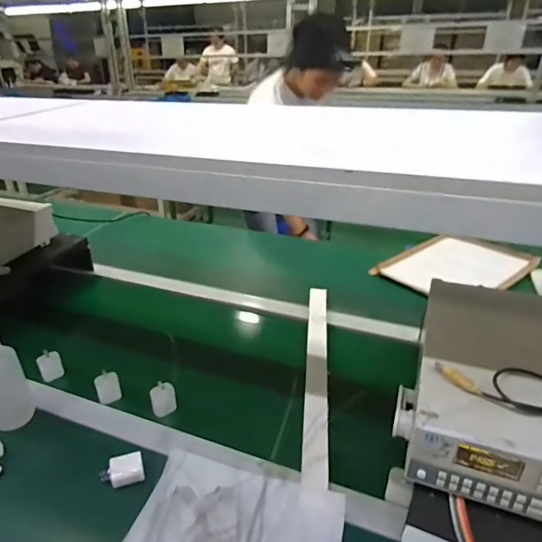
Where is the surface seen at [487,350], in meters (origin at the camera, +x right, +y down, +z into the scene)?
(0.293, 0.109, 0.622)

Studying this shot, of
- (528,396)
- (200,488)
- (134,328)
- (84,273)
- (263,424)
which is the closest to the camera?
(528,396)

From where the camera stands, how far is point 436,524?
1.714 ft

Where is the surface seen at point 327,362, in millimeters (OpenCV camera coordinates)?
(113, 185, 894)

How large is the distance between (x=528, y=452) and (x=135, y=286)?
3.381 ft

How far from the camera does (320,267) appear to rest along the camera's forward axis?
1445mm

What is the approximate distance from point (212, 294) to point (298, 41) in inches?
32.86

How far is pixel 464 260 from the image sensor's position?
1.247 meters

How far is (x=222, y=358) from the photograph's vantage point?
0.910 metres

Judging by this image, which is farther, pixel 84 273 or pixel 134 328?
pixel 134 328

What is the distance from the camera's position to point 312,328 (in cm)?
95.5

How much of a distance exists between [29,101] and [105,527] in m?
1.053

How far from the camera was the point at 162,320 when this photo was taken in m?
1.306

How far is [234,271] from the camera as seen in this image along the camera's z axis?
58.23 inches

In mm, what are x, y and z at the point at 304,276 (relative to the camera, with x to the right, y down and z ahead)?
(107, 19, 1458)

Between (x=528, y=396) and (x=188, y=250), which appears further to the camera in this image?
(x=188, y=250)

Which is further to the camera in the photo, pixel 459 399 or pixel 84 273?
pixel 84 273

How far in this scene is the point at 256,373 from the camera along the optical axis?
896 millimetres

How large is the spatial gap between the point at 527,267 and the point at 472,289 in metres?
0.588

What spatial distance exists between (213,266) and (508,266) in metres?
0.864

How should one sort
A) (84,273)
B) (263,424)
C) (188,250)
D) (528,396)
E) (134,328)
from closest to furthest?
(528,396) → (263,424) → (84,273) → (134,328) → (188,250)

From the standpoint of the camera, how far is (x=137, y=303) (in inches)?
49.87

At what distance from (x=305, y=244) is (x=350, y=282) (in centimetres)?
19.3
